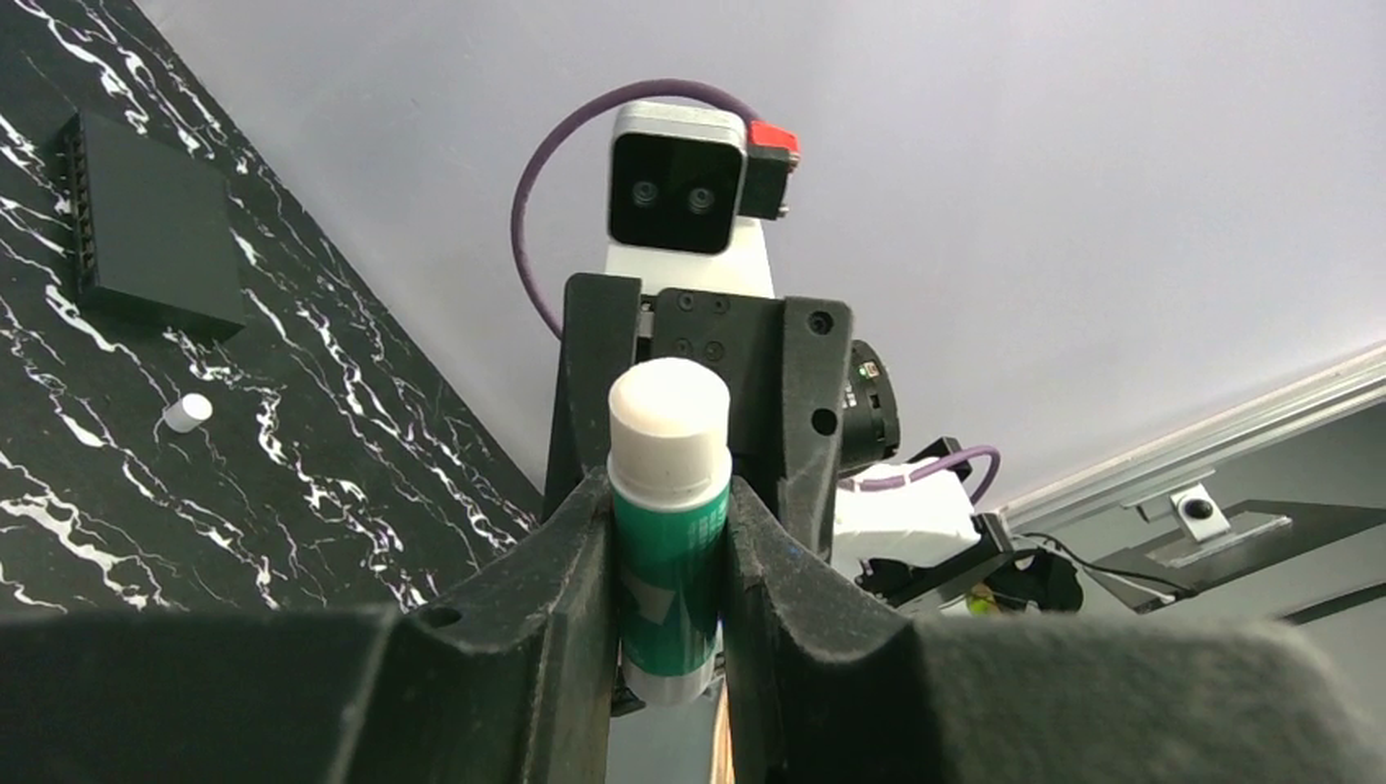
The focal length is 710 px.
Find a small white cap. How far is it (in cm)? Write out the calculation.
Pixel: (666, 690)
Endpoints: (627, 683), (710, 680)
Apparent size = √((710 − 627)² + (683 − 680)²) = 83 px
Physical size ≈ 1.6 cm
Depth = focal length × physical size ÷ apparent size = 710 × 1.6 ÷ 83 = 13.7 cm
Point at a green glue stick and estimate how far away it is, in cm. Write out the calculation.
Pixel: (670, 399)
Endpoints: (616, 531), (721, 531)
Apparent size = 721 − 616 = 105 px
Physical size ≈ 1.6 cm
Depth = focal length × physical size ÷ apparent size = 710 × 1.6 ÷ 105 = 10.8 cm
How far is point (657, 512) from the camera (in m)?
0.10
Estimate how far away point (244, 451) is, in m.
0.52
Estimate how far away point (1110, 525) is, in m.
0.82
